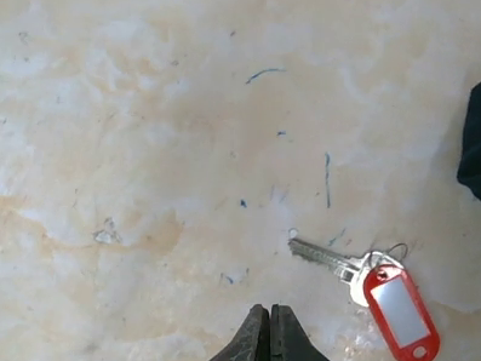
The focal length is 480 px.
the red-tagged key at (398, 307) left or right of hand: Right
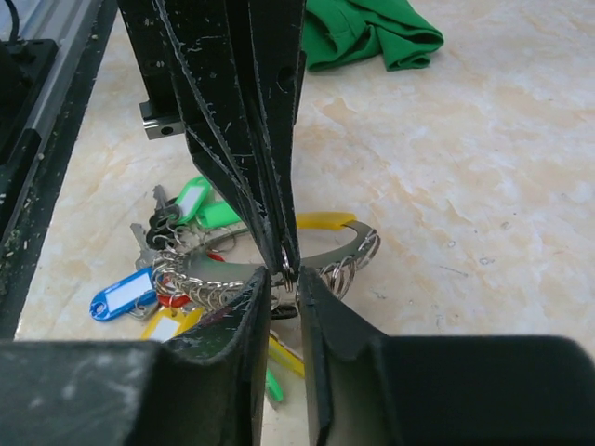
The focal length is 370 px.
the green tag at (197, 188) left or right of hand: Left
